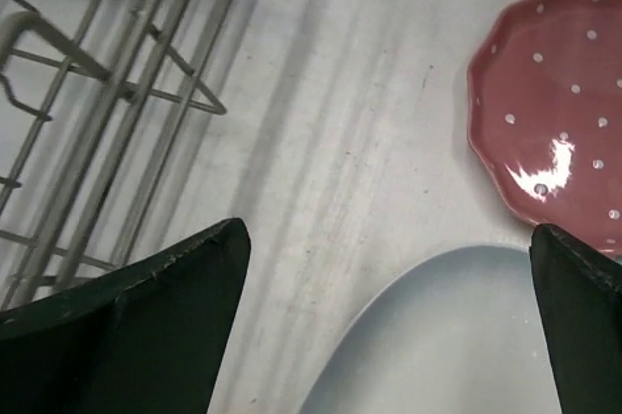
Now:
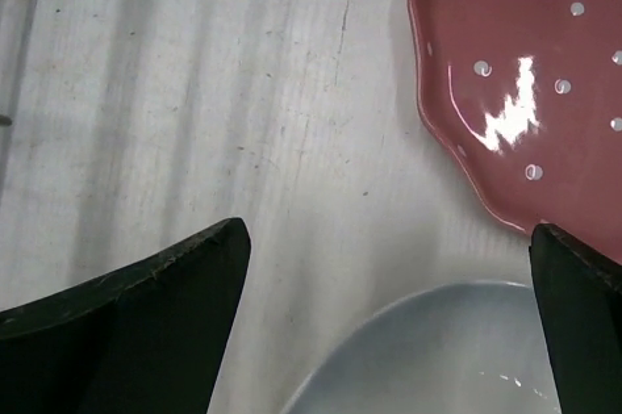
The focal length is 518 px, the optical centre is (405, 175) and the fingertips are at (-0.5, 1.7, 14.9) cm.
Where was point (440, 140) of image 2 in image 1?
[481, 159]
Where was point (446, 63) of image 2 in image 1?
[487, 112]
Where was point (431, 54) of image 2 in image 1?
[479, 105]
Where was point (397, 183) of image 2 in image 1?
[447, 187]
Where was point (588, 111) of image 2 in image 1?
[579, 154]
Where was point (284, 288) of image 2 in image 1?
[364, 248]
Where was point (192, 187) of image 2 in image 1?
[313, 174]
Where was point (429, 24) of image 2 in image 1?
[479, 86]
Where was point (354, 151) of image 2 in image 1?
[421, 163]
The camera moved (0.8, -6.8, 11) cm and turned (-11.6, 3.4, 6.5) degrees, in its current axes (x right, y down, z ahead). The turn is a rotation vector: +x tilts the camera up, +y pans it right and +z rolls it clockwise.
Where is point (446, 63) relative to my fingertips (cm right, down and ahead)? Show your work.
Match in image 1: (487, 112)
Lens distortion: small
Without the rotation = (487, 112) rotated by (11.6, -3.4, -6.5) degrees = (445, -5)
Parallax in y = -5 - 63 = -68 px
Pixels from centre = -5 - 175 = -180 px
Depth = (focal length × move down - pixels from centre × move ahead) / parallax = (518 × (-6.8) - (-180) × 11) / (-68) = (-3522.4 - (-1980)) / (-68) = -1542.4 / (-68) = 22.7 cm
Right of the camera = (x - centre x) × depth / focal length = (446 - 405) × 22.7 / 518 = 1.8 cm
Down from the camera = (y - centre y) × depth / focal length = (63 - 175) × 22.7 / 518 = -4.9 cm
From the fingertips = (right, down, depth) - fingertips = (1.8, -4.9, 22.7) - (-0.5, 1.7, 14.9) = (2.3, -6.6, 7.8) cm
Would the fingertips close on that exact spot? no
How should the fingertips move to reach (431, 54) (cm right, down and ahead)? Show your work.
Match in image 1: (479, 105)
Lens distortion: small
Without the rotation = (479, 105) rotated by (11.6, -3.4, -6.5) degrees = (436, -12)
Parallax in y = -12 - 54 = -66 px
Pixels from centre = -12 - 175 = -187 px
Depth = (focal length × move down - pixels from centre × move ahead) / parallax = (518 × (-6.8) - (-187) × 11) / (-66) = (-3522.4 - (-2057)) / (-66) = -1465.4 / (-66) = 22.2 cm
Right of the camera = (x - centre x) × depth / focal length = (431 - 405) × 22.2 / 518 = 1.1 cm
Down from the camera = (y - centre y) × depth / focal length = (54 - 175) × 22.2 / 518 = -5.2 cm
From the fingertips = (right, down, depth) - fingertips = (1.1, -5.2, 22.2) - (-0.5, 1.7, 14.9) = (1.6, -6.9, 7.3) cm
Would the fingertips close on that exact spot? no
